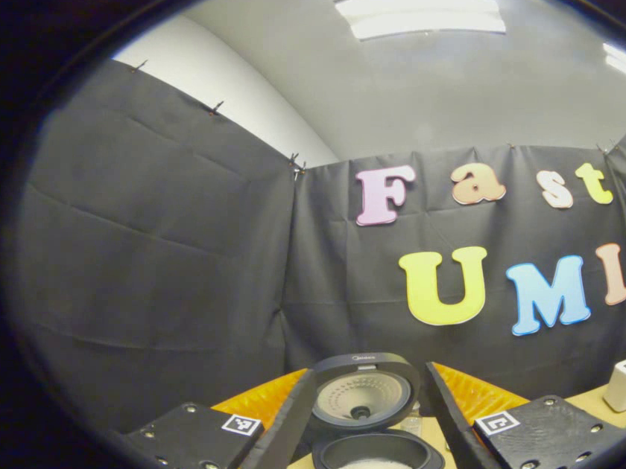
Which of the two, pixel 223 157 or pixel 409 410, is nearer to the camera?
pixel 409 410

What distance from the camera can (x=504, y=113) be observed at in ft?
5.605

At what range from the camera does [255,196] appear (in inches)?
45.67

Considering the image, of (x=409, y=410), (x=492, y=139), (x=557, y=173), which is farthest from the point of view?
(x=492, y=139)

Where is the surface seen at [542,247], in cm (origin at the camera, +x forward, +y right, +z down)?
(61.3, 89.4, 4.3)

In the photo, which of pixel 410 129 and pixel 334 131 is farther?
pixel 334 131

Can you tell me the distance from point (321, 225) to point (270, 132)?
1491 mm

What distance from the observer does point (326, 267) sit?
1.051 metres

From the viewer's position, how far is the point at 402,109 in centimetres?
228.6

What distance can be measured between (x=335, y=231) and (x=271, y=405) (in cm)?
104.2

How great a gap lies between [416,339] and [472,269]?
1.209 ft

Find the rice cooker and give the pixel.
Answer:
(377,465)

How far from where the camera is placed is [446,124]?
7.488 feet

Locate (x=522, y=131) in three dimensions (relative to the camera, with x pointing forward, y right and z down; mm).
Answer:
(1790, 2402, -1547)

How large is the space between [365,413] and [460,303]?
57.7 centimetres

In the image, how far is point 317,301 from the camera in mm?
991

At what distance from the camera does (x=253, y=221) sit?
3.642ft

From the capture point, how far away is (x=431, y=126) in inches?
94.42
